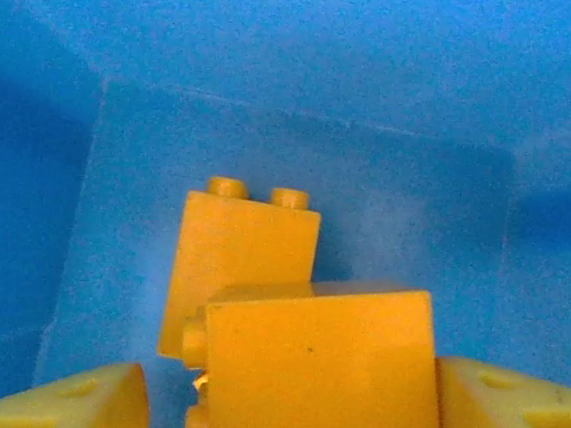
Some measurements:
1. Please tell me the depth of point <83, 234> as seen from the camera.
0.150 meters
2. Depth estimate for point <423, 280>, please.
0.151 meters
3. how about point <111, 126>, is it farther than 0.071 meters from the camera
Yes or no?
yes
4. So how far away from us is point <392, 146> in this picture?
0.153 meters
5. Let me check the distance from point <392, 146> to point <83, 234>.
0.094 meters
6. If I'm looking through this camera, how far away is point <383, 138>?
0.153 meters
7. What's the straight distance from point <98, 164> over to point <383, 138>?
0.084 meters
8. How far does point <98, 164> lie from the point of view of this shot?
0.151 meters
